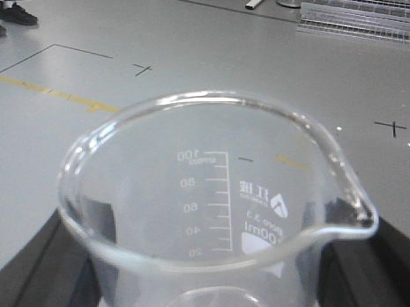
From the camera's viewpoint, the farther of the spot at pixel (75, 17) and the spot at pixel (141, 240) is the spot at pixel (75, 17).
The spot at pixel (338, 69) has a depth from the camera of 2.46 metres.
The spot at pixel (63, 63) and the spot at pixel (246, 306) sit about 2.52 metres from each other.
The picture puts the spot at pixel (63, 63) at a depth of 2.43 metres.
The picture puts the spot at pixel (34, 92) at a depth of 2.16 metres.
The z-distance from the camera to the spot at pixel (337, 8) is 2.92 metres.
Relative to the camera, the spot at pixel (246, 306) sits at a depth of 0.10 metres.
Measured in 3D, the distance from the spot at pixel (337, 8) to the spot at pixel (75, 17) is 1.82 metres.
